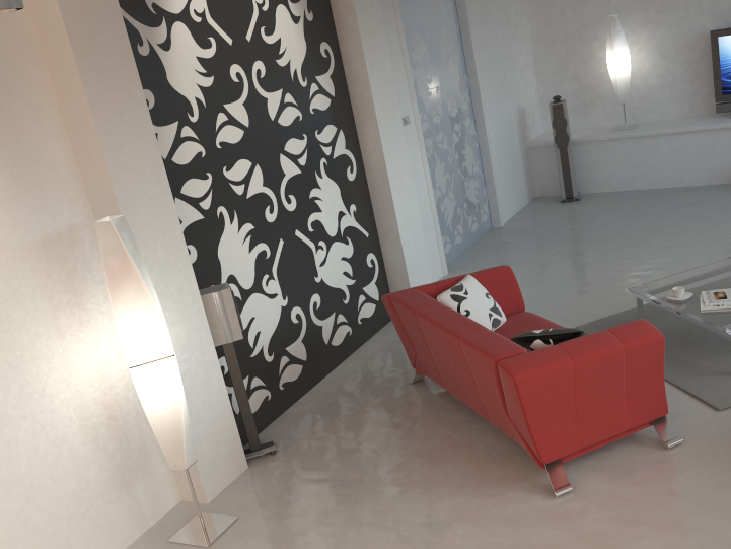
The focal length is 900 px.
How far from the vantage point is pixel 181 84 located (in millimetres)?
5448

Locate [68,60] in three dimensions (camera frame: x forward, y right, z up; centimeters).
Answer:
(453, -145, 105)

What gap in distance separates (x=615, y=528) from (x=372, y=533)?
1223 mm

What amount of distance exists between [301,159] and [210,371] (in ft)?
6.19

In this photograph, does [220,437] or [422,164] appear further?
[422,164]

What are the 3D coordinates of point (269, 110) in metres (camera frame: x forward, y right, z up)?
(6.17, -0.65, 1.11)

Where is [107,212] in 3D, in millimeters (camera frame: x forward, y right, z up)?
(4776, -1334, 320)

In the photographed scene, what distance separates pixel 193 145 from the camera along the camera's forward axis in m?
5.51

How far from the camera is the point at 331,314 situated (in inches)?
266

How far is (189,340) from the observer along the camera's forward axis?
5138 mm

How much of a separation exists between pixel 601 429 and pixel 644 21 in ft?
21.7

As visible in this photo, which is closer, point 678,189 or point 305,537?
point 305,537

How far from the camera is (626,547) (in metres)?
4.01

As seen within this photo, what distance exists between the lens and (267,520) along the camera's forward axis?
4914 mm

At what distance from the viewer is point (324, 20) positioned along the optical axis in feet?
22.3

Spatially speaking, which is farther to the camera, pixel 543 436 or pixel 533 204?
pixel 533 204

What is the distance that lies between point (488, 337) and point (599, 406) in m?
0.69

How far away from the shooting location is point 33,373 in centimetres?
449

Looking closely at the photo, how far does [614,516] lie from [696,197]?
578cm

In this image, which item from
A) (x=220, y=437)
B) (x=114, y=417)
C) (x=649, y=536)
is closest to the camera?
(x=649, y=536)

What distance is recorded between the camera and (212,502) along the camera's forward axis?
5.23m

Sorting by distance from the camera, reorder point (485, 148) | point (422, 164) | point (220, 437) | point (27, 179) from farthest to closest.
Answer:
point (485, 148), point (422, 164), point (220, 437), point (27, 179)

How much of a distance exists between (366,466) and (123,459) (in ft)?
4.45
